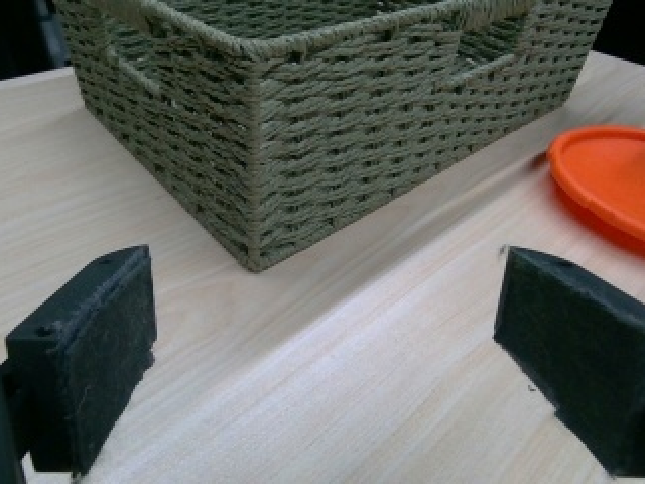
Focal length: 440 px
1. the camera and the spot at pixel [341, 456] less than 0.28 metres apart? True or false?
true
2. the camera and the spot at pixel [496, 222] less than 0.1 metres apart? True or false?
false
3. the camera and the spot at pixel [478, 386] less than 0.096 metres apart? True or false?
false
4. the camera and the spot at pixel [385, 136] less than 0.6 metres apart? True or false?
true
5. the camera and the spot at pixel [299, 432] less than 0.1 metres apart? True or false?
false
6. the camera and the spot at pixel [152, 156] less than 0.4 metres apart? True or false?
true
